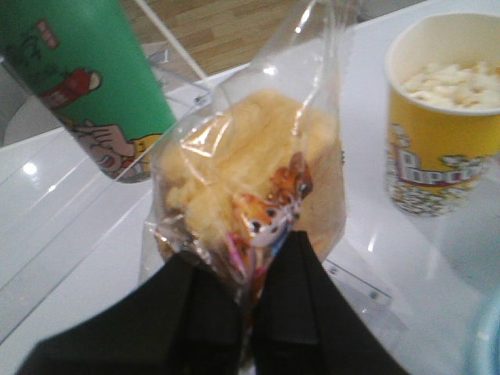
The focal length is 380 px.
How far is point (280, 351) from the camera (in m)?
0.070
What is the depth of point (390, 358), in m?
0.068
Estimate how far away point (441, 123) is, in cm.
28.6
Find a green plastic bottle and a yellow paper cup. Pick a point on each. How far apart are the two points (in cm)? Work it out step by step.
Green plastic bottle: pixel (75, 51), depth ~ 18.6 cm
Yellow paper cup: pixel (441, 148), depth ~ 31.1 cm
Difference across the image ~ 24.2 cm
Depth difference = 31.1 - 18.6 = 12.5 cm
Straight-line distance = sqrt(difference across the image**2 + depth difference**2) = sqrt(24.2**2 + 12.5**2) = 27.2 cm
